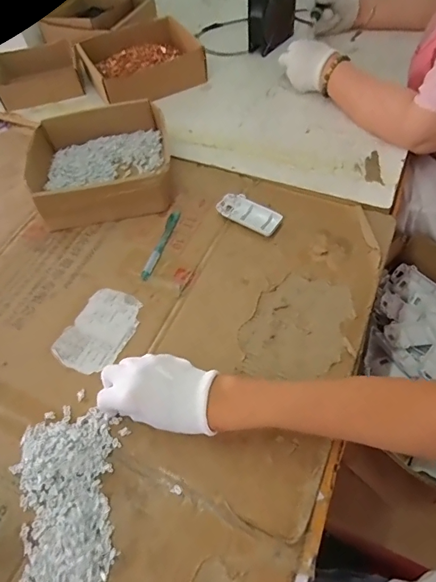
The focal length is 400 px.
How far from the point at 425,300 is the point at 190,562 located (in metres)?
0.587

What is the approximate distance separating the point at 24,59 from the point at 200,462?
2.606ft

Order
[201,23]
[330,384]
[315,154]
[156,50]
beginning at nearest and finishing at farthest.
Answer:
[330,384] < [315,154] < [156,50] < [201,23]

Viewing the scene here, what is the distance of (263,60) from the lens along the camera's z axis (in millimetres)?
817

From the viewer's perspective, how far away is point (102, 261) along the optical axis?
1.856ft

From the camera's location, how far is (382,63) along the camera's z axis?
74.9 centimetres

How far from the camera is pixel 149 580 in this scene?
0.366 metres

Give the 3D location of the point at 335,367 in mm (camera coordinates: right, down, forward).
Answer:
(137, 89, 466)

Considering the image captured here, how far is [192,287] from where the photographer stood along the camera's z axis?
537mm

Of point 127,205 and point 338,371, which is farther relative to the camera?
point 127,205

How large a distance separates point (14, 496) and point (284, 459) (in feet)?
0.919

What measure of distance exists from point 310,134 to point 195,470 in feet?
1.810

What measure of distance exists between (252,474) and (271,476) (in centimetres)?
1.9

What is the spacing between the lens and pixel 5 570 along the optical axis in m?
0.374

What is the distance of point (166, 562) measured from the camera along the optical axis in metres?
0.374

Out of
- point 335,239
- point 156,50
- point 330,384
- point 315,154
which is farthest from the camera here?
point 156,50

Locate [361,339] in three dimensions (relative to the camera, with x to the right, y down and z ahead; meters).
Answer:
(0.175, 0.059, 0.486)

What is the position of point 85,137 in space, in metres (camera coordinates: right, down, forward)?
(-0.231, -0.267, 0.697)

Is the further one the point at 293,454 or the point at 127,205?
the point at 127,205

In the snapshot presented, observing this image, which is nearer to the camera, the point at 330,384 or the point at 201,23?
the point at 330,384

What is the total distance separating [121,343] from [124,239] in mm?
166

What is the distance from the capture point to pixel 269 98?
750 millimetres

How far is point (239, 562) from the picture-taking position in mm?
371
